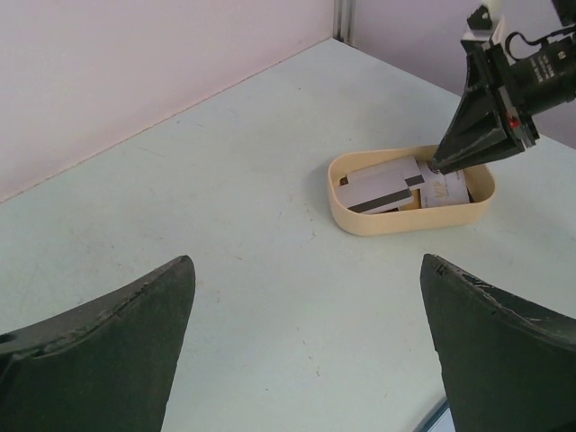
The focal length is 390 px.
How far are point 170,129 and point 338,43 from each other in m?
0.37

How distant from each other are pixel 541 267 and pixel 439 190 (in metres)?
0.14

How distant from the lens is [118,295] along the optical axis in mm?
105

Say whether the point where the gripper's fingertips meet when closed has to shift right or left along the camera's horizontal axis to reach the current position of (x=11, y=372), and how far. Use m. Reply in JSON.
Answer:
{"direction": "left", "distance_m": 0.050}

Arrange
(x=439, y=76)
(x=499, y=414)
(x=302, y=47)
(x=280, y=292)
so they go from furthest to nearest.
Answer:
(x=302, y=47) → (x=439, y=76) → (x=280, y=292) → (x=499, y=414)

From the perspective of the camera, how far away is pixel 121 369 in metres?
0.09

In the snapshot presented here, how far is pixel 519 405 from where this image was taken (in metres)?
0.08

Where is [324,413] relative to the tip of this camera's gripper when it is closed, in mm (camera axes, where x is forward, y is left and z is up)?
(173, -23, -148)

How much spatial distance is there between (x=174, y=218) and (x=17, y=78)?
0.23 meters

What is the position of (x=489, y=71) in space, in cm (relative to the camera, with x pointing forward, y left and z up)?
(36.3, -19.5, 14.0)

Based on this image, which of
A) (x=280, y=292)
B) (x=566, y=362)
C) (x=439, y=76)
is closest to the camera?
(x=566, y=362)

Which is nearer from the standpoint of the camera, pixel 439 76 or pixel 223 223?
pixel 223 223

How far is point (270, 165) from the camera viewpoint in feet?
1.70

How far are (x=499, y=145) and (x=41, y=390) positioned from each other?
16.62 inches

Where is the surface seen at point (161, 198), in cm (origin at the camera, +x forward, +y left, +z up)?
(48.9, 15.6, 2.2)

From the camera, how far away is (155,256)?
1.422 ft

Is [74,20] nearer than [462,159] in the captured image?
No

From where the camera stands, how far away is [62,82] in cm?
47.8

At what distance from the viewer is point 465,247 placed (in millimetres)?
421

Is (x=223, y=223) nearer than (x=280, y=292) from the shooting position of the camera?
No

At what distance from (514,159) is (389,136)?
0.17 meters

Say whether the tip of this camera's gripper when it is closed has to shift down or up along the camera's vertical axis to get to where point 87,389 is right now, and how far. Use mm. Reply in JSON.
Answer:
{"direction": "down", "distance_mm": 17}

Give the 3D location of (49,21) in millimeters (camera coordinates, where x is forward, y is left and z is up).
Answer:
(435, 260, 213)

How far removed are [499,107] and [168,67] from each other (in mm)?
440

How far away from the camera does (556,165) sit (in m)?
0.50

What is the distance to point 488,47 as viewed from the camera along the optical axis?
1.209ft

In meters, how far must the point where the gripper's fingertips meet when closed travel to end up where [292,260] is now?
0.27
